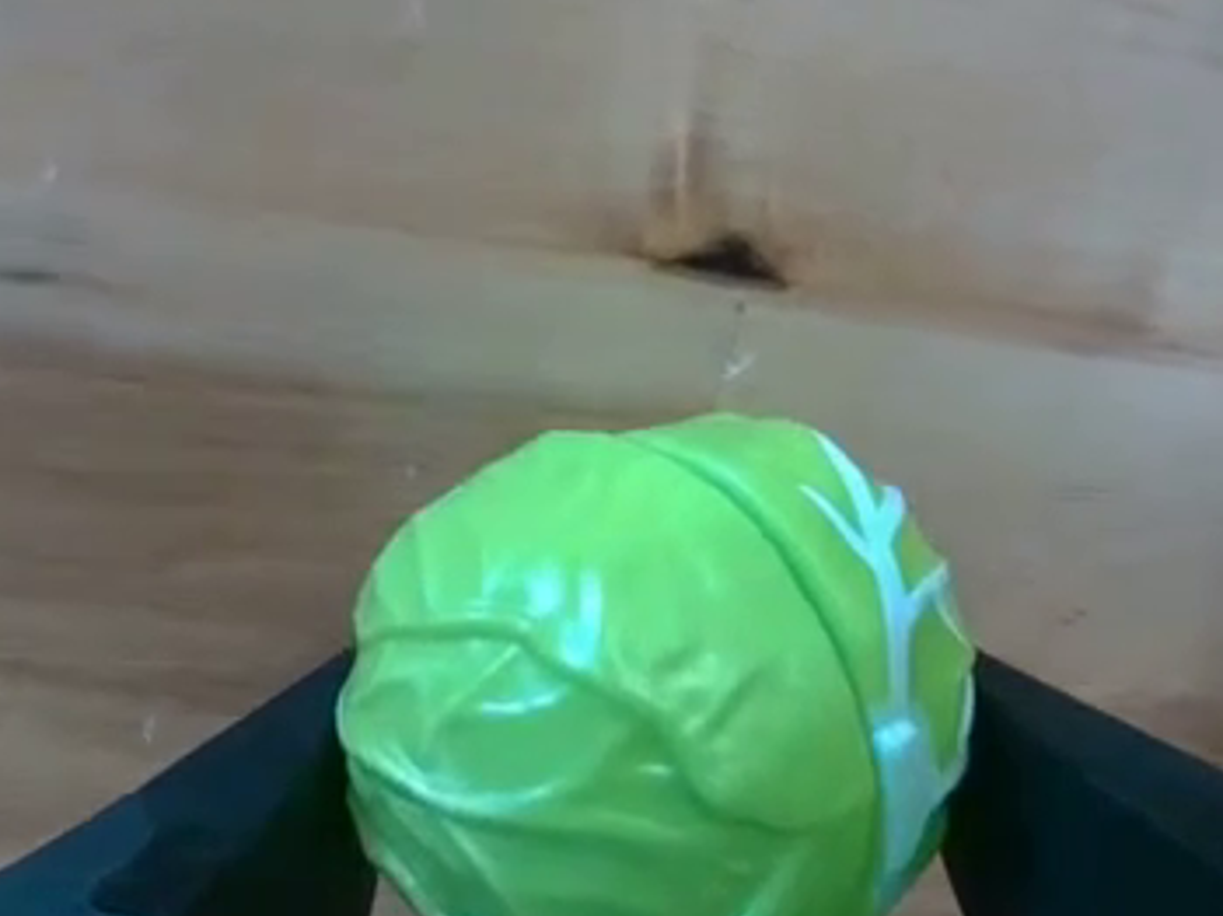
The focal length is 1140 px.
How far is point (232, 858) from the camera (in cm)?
6.7
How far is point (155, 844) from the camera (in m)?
0.07
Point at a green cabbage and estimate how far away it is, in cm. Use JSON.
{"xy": [641, 721], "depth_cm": 7.6}
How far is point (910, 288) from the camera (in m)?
0.11
